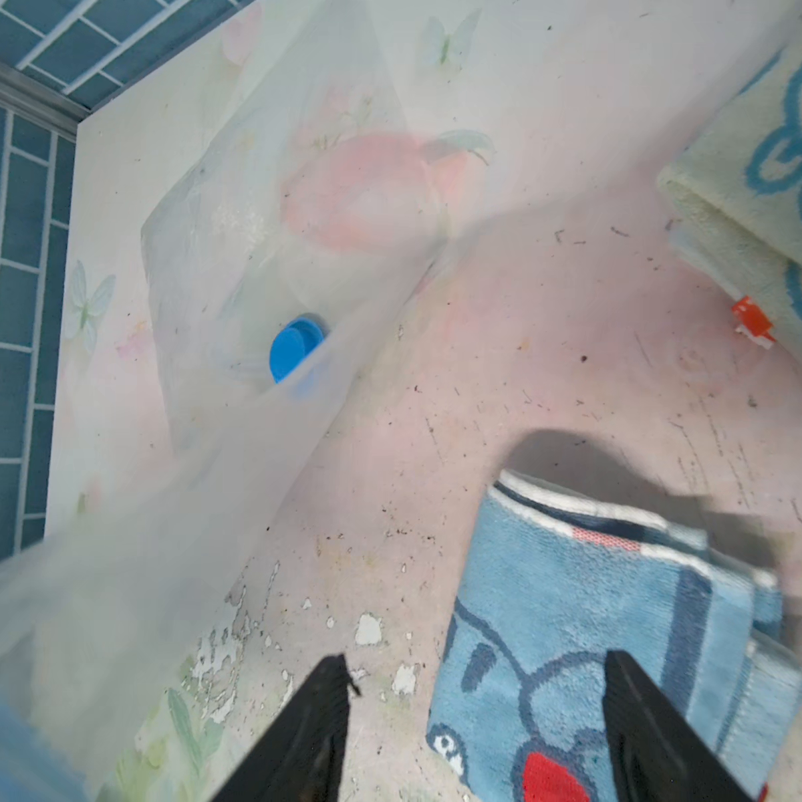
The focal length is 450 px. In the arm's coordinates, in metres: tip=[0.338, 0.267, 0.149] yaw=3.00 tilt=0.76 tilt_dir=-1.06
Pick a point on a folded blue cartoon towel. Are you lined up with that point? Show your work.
Folded blue cartoon towel: at (600, 625)
Spot straight below the gripper: (596, 576)
Gap right in the picture ≈ 0.001 m
Gap up in the picture ≈ -0.019 m
Picture right, in the arm's axes = (cos(yaw), sin(yaw)) = (cos(3.00), sin(3.00)) = (-0.990, 0.141)
Picture up, in the arm's axes = (-sin(yaw), cos(yaw)) = (-0.141, -0.990)
Move = gap right * picture right + gap up * picture up = 0.001 * (-0.990, 0.141) + (-0.019) * (-0.141, -0.990) = (0.002, 0.019) m
Goal = tip + move = (0.338, 0.267) + (0.002, 0.019) = (0.340, 0.286) m
Length of the move = sqrt(0.002^2 + 0.019^2) = 0.019 m
Lined up (within 0.02 m)? 0.019 < 0.02, so yes
